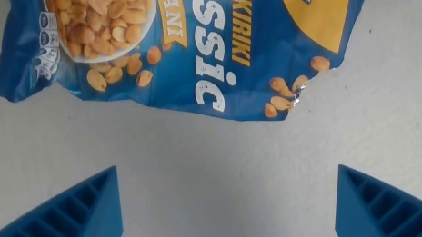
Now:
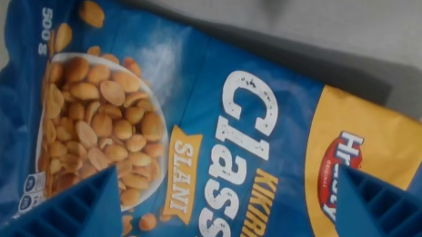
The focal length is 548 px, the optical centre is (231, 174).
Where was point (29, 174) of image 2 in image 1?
[41, 12]
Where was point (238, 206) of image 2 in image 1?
[224, 16]
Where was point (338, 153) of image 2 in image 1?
out of view
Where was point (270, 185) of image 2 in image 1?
out of view
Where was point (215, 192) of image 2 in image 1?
[201, 7]
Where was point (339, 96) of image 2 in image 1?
out of view
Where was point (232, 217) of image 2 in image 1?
[221, 28]
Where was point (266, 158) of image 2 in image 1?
out of view
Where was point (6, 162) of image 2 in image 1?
[21, 5]
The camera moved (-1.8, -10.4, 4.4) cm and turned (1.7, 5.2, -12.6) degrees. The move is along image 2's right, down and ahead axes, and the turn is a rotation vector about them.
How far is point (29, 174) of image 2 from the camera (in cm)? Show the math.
Same point in image 1: (41, 12)
Lens distortion: small
Corrected for the turn = (41, 12) rotated by (-1.7, -5.2, 12.6) degrees = (26, -19)
Parallax in y = -19 − 174 = -193 px
Pixels from centre = -19 − 174 = -193 px
Depth = (focal length × move down − pixels from centre × move ahead) ÷ parallax = (548 × (-10.4) − (-193) × 4.4) ÷ (-193) = (-5699.2 − (-849.2)) ÷ (-193) = -4850 ÷ (-193) = 25.1 cm
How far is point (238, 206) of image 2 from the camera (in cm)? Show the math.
Same point in image 1: (224, 16)
Lens distortion: small
Corrected for the turn = (224, 16) rotated by (-1.7, -5.2, 12.6) degrees = (207, 30)
Parallax in y = 30 − 206 = -176 px
Pixels from centre = 30 − 174 = -144 px
Depth = (focal length × move down − pixels from centre × move ahead) ÷ parallax = (548 × (-10.4) − (-144) × 4.4) ÷ (-176) = (-5699.2 − (-633.6)) ÷ (-176) = -5065.6 ÷ (-176) = 28.8 cm
